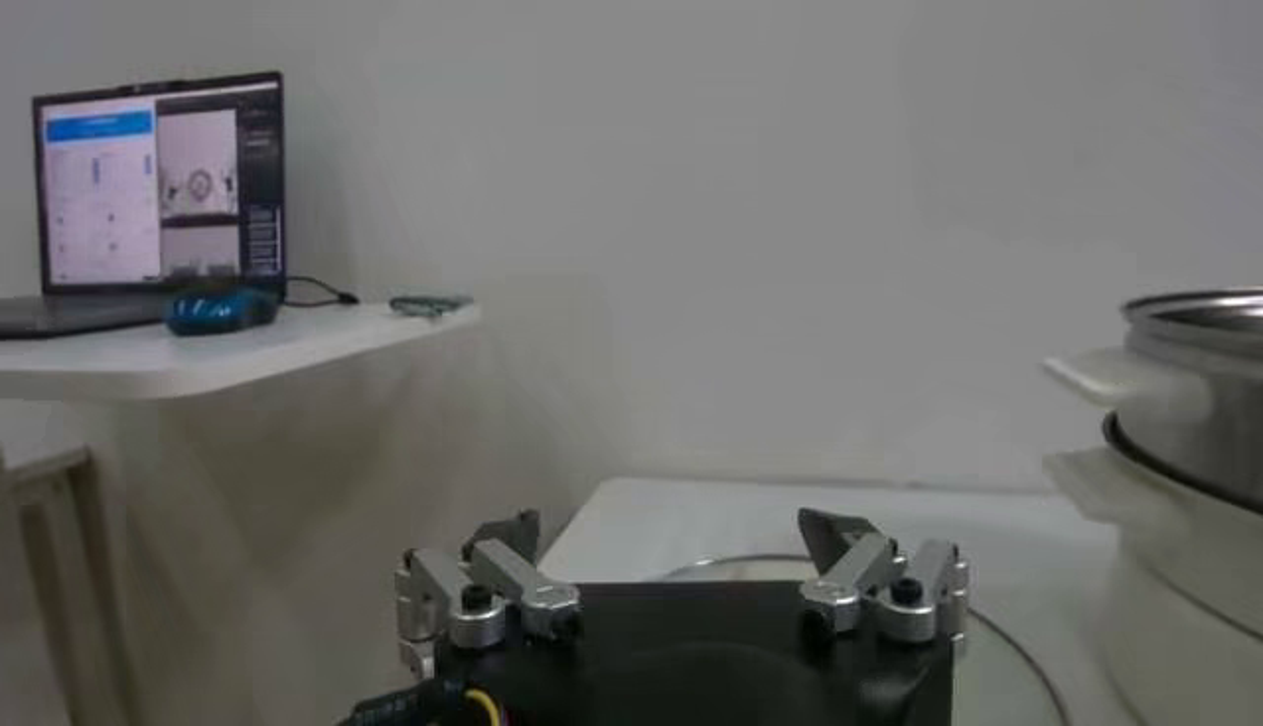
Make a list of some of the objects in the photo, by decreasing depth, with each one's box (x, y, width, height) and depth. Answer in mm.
1. black laptop: [0, 73, 286, 266]; 727 mm
2. blue computer mouse: [166, 286, 114, 49]; 468 mm

